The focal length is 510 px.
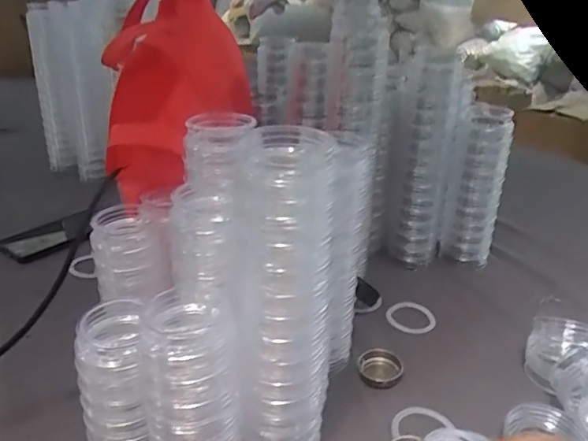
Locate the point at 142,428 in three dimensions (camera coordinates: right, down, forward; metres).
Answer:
(-0.123, 0.168, 0.416)

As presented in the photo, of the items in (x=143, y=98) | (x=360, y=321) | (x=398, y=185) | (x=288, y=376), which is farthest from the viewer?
(x=398, y=185)

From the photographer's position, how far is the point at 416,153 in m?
0.689

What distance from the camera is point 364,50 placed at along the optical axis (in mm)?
573

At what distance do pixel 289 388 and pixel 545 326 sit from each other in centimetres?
30.4

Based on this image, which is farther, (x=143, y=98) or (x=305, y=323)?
(x=143, y=98)

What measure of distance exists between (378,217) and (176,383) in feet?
1.536

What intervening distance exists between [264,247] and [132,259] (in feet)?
0.596

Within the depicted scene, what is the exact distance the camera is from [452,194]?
0.770 metres

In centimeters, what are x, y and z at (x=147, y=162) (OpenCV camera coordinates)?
(-15.1, -6.0, 52.9)

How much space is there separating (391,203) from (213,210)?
0.442 m

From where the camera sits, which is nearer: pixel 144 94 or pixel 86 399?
pixel 86 399

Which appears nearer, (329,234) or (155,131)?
(329,234)

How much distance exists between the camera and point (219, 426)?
1.181 feet

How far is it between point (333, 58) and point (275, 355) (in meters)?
0.422

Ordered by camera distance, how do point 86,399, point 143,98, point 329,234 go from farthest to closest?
point 143,98, point 86,399, point 329,234

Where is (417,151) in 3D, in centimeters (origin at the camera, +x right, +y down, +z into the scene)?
(16.5, -9.2, 68.5)

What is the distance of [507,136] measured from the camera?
0.675m

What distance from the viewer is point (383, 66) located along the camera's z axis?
60.2cm

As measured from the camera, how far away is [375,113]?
0.613 metres

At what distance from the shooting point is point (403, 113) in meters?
0.713

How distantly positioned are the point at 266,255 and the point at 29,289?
591 millimetres

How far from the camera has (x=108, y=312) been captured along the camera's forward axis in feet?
1.402
